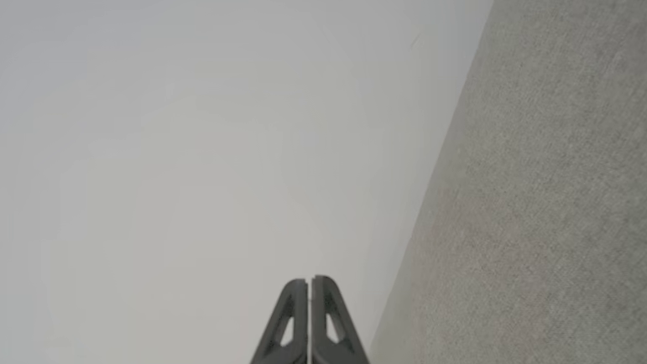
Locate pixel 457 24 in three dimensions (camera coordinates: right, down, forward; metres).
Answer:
(0.164, -0.190, 0.556)

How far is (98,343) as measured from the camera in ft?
1.969

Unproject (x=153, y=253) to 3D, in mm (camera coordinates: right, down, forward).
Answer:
(-241, 101, 570)

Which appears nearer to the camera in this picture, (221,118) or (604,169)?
(604,169)

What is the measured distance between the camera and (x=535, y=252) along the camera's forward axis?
0.673ft

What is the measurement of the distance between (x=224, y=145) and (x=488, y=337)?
410 millimetres

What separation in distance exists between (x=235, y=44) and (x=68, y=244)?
0.352 metres

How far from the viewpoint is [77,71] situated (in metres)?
0.499

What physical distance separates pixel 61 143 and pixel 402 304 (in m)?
0.457

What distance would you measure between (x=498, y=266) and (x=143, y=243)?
484 mm

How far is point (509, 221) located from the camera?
0.232 meters

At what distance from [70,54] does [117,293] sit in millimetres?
324

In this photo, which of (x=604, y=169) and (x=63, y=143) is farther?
(x=63, y=143)

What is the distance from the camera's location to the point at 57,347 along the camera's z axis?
0.593 metres

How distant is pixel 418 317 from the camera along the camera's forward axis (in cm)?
32.9

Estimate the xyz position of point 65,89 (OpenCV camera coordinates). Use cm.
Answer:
(-30.9, -11.1, 50.3)

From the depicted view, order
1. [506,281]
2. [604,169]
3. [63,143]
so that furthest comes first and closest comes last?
[63,143] > [506,281] > [604,169]

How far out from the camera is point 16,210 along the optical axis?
0.533 metres

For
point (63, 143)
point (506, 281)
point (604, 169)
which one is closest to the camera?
point (604, 169)

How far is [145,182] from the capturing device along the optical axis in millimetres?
541

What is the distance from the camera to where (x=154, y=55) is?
508mm

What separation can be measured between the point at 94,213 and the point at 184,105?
7.60 inches
